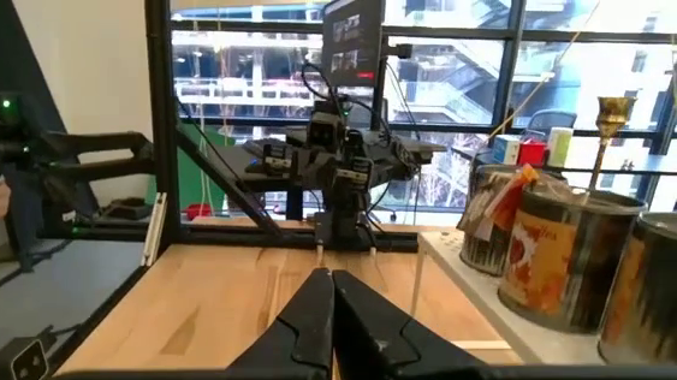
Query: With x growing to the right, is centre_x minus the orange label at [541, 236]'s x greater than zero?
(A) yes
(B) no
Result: B
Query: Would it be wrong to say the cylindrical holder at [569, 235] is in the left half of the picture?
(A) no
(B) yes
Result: B
